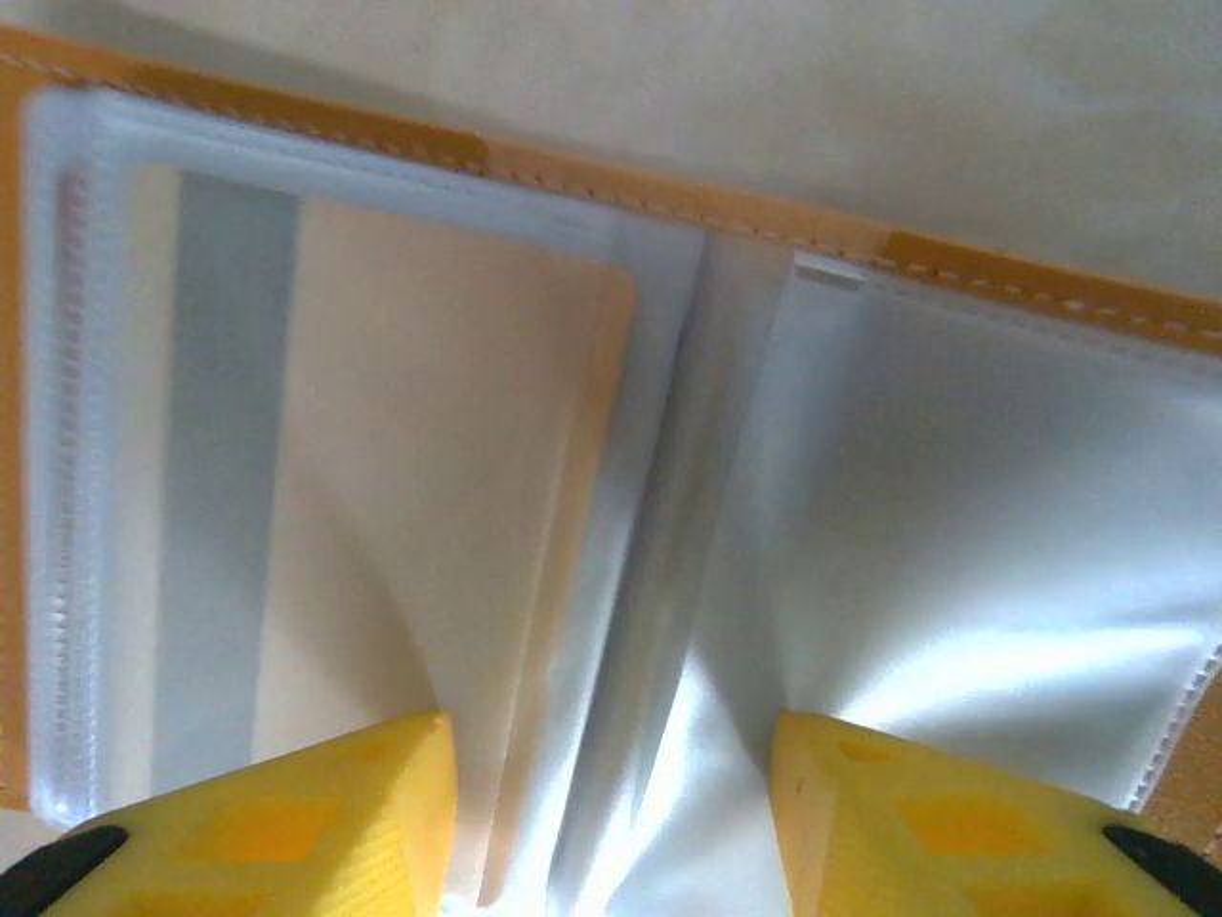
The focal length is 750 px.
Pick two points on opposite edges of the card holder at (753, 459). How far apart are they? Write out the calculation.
Actual size ≈ 14.5 cm
Opposite edges: (26, 428), (1206, 686)
Apparent size = √((1206 - 26)² + (686 - 428)²) = 1208 px
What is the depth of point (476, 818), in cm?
10.0
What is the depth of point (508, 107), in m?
0.082
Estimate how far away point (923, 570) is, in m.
0.086
